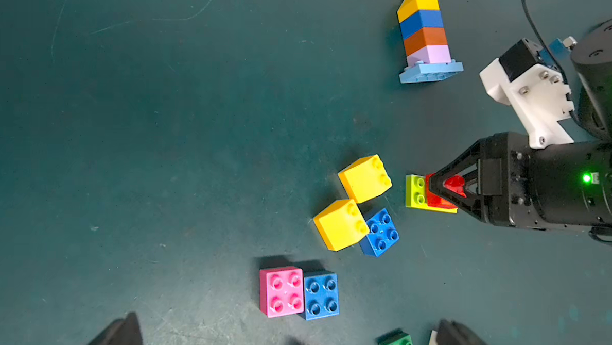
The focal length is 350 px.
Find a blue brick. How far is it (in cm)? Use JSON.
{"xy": [382, 239], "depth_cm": 31.4}
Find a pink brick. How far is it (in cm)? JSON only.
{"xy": [282, 288], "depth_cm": 27.6}
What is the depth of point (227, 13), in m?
0.310
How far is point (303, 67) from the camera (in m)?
0.332
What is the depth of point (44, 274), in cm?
23.2
